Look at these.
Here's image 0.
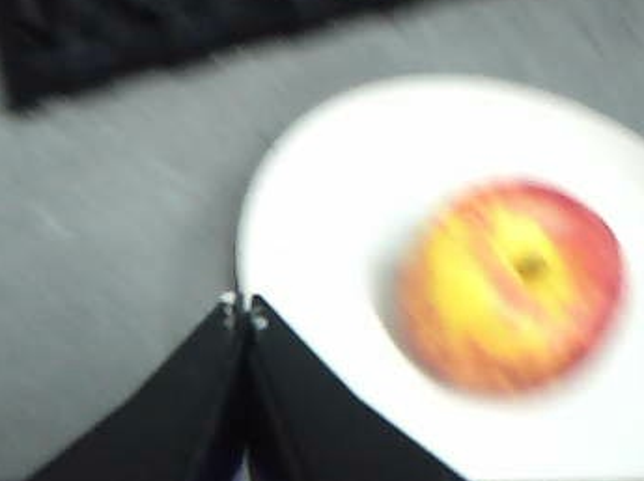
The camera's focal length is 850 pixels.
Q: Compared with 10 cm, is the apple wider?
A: no
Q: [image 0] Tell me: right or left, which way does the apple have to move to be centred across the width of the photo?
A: left
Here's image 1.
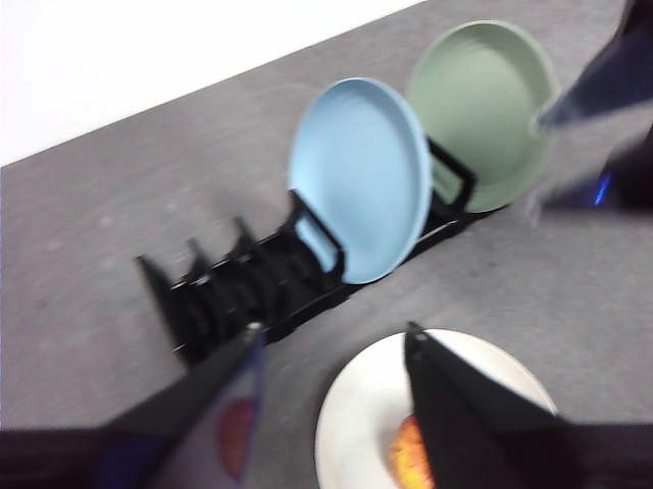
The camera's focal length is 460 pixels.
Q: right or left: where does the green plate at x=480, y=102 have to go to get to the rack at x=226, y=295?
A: left
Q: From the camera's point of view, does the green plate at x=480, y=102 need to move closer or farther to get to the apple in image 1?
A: closer
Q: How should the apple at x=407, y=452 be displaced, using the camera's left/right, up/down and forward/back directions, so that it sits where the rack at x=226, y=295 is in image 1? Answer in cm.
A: left 16.7 cm, up 9.9 cm and forward 14.6 cm
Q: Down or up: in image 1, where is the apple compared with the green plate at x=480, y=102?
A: down
